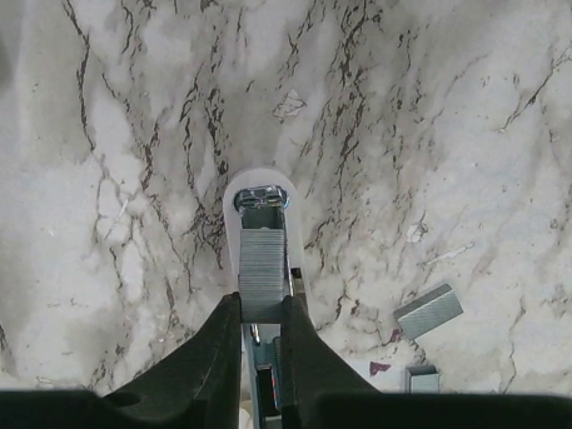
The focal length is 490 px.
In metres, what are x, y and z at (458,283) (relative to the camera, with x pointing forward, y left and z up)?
(0.199, -0.071, -0.028)

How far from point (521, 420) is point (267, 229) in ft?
0.367

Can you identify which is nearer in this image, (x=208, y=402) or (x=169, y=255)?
(x=208, y=402)

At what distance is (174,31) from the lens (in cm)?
16.5

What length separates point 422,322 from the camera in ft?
0.646

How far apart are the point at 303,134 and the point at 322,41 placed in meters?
0.031

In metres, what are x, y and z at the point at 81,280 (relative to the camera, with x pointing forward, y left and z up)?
(0.186, 0.078, -0.025)

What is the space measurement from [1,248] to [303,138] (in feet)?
0.389

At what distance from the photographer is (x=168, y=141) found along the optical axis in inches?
6.87

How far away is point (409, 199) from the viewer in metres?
0.187

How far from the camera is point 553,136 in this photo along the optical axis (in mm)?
185

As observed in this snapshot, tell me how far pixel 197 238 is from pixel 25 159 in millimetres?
66

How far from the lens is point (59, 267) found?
184mm

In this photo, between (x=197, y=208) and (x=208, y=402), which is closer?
(x=208, y=402)

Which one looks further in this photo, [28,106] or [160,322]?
[160,322]

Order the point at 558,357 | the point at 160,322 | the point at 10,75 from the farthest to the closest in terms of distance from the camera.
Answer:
the point at 558,357 > the point at 160,322 > the point at 10,75

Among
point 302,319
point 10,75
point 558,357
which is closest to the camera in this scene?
point 302,319

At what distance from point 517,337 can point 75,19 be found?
0.210 meters

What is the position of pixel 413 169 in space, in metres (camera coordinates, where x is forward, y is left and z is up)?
(0.184, -0.048, 0.017)

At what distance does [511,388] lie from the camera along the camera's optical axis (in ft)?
0.711

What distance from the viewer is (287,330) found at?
0.112 m

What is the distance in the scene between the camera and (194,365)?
0.294ft

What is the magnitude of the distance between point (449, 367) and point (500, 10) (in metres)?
0.142
